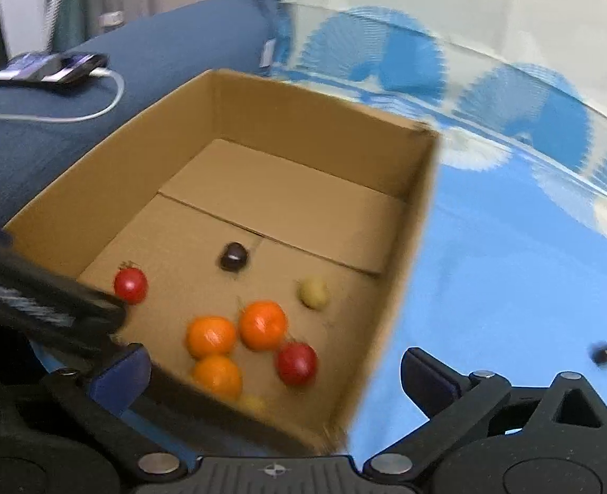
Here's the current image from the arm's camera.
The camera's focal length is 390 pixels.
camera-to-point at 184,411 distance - 22.1 cm.
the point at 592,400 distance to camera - 7.1 cm.
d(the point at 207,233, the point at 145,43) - 28.4 cm.
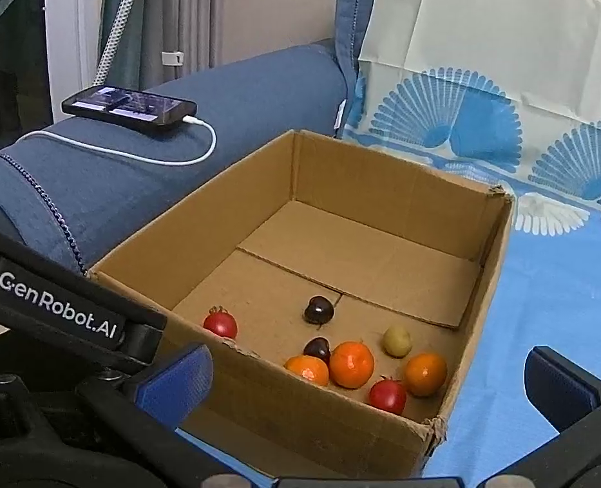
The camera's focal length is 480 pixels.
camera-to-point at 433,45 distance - 76.1 cm.
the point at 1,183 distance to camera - 38.7 cm.
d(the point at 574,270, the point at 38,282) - 65.9 cm.
